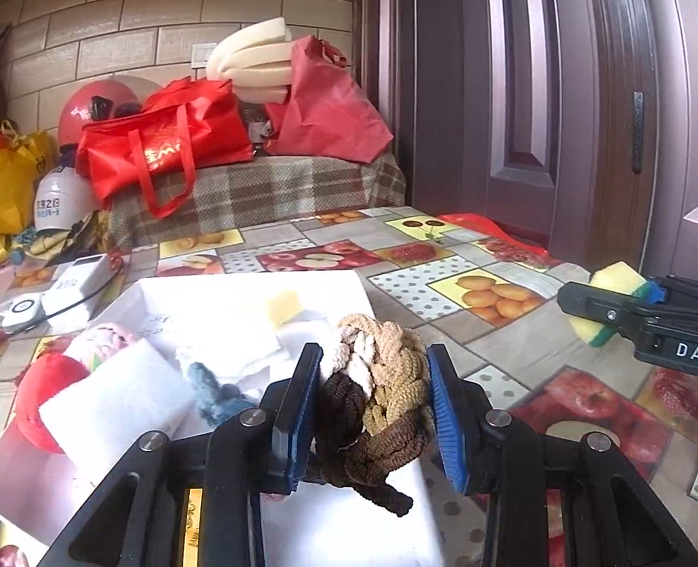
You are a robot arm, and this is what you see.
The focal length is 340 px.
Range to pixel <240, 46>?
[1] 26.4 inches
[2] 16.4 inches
1

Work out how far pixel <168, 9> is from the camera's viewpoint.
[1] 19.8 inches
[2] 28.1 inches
2

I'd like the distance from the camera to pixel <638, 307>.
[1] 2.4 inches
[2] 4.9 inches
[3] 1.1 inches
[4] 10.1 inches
2

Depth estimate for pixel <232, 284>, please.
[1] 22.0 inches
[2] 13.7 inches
2

